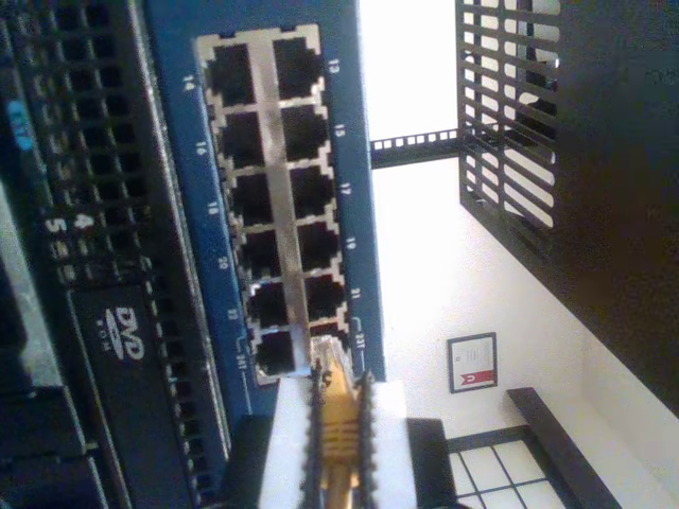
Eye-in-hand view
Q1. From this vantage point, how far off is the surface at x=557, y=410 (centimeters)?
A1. Looks like 491.6 centimeters.

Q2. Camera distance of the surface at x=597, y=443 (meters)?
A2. 4.593 meters, roughly.

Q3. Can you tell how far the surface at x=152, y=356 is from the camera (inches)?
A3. It's roughly 6.0 inches from the lens.

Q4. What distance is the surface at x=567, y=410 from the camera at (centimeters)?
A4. Maybe 489.9 centimeters.

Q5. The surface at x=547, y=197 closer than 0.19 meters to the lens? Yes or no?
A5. No.

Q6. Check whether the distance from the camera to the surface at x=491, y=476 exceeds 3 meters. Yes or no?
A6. Yes.

